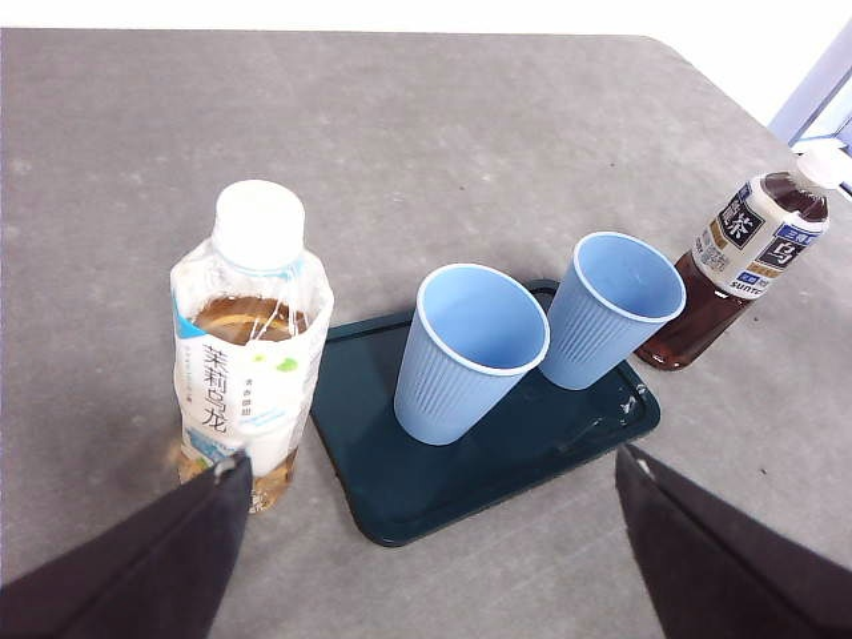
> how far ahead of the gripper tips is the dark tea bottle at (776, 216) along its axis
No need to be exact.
around 33 cm
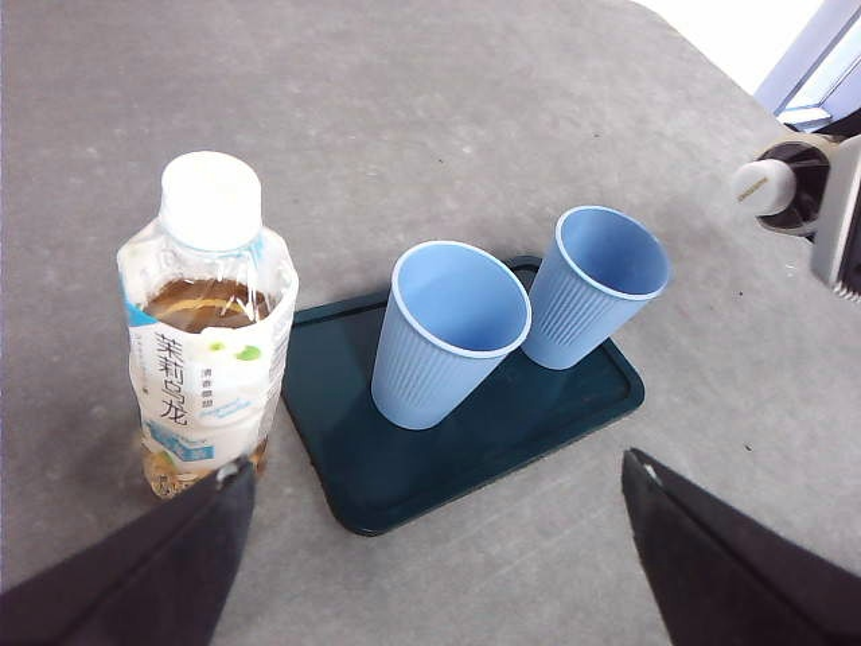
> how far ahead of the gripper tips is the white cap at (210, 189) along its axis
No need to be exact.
around 10 cm
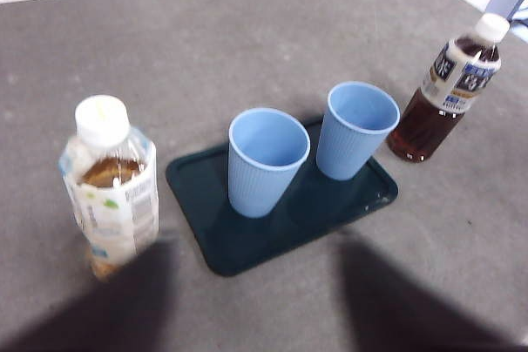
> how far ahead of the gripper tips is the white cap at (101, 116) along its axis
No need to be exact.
around 16 cm
